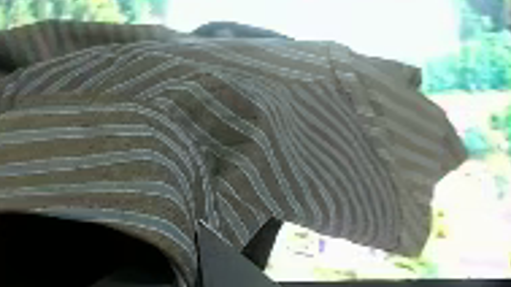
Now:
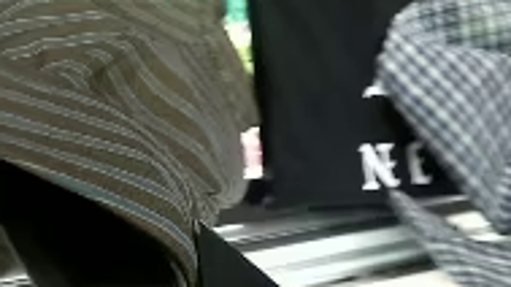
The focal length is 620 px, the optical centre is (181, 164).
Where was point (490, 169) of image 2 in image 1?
out of view
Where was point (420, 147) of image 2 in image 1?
out of view
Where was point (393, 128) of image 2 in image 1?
out of view
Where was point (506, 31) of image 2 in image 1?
out of view
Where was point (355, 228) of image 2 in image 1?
out of view
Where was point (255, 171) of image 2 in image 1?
out of view
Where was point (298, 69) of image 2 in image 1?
out of view
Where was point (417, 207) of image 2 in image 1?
out of view
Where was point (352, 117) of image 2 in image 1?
out of view
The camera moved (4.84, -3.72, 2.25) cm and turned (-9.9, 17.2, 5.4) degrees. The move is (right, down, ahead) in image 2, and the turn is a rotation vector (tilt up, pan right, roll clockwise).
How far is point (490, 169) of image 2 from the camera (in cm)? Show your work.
Same point in image 1: out of view, so can't triangulate
Depth by eye: about 51.4 cm
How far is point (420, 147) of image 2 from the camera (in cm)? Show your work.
Same point in image 1: out of view, so can't triangulate
Depth by eye: about 56.5 cm
